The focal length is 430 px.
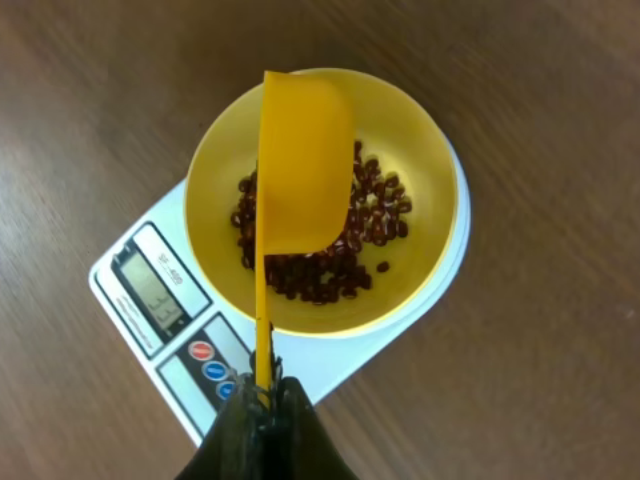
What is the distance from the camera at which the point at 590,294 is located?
0.252m

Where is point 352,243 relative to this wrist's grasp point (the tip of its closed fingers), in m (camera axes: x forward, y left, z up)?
(0.131, -0.026, 0.033)

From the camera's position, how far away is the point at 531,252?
259mm

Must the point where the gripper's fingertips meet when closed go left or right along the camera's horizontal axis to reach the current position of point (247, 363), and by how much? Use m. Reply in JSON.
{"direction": "left", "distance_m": 0.031}

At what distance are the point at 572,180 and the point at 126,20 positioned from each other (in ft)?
1.063

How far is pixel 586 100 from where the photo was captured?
0.886 ft

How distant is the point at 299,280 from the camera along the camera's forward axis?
0.223m

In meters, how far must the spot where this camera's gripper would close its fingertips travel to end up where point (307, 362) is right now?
0.148

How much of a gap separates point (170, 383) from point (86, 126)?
0.644ft

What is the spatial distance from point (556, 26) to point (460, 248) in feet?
0.517

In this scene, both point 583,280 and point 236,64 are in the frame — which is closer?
point 583,280

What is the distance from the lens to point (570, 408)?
24.4 centimetres

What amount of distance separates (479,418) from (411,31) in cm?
23.9

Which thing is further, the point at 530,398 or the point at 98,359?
the point at 98,359

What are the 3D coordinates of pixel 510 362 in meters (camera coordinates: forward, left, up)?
(0.250, -0.104, -0.067)

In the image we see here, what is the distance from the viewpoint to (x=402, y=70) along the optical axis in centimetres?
28.4

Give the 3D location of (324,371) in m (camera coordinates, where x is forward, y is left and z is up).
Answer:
(0.238, -0.002, -0.072)

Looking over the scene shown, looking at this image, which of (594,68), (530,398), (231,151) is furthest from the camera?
(594,68)

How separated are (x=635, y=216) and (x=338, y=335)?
0.191 metres

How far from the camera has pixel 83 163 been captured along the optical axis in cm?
29.8

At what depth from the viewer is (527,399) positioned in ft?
0.809

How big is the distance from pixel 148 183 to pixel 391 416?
0.706 ft

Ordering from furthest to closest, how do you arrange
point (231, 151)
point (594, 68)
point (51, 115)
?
1. point (51, 115)
2. point (594, 68)
3. point (231, 151)

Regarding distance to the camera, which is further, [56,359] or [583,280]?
[56,359]

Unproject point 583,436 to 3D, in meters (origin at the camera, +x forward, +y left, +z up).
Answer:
(0.241, -0.137, -0.103)

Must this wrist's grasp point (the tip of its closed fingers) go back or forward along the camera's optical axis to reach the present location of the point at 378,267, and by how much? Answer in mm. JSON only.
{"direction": "forward", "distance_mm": 129}

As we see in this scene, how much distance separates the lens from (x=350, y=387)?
0.839 feet
